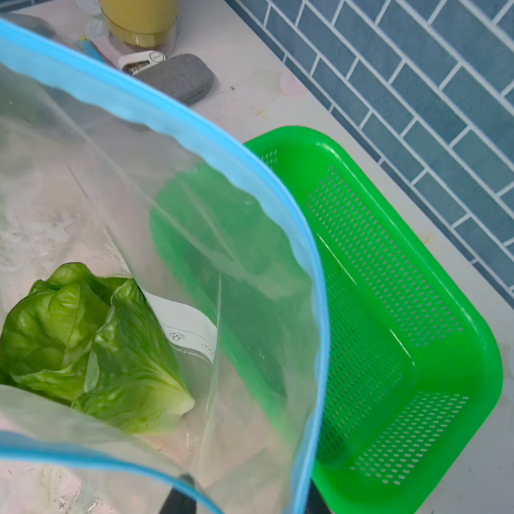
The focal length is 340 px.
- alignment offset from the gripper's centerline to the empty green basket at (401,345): 224 millimeters right, 179 millimeters down
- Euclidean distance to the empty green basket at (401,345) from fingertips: 431 millimeters
